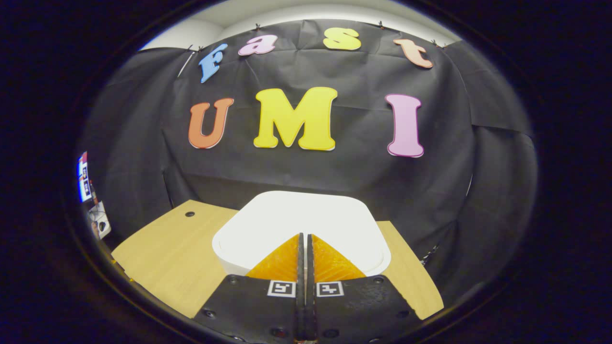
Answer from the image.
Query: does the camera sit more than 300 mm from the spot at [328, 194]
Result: Yes.
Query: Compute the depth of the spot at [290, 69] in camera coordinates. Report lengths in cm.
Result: I'd say 55 cm.
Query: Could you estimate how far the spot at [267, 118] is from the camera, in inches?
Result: The depth is 24 in.
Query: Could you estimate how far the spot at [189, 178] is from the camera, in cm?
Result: Approximately 71 cm.
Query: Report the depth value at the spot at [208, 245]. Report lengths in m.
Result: The depth is 0.43 m.
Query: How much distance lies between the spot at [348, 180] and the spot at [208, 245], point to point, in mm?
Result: 641 mm
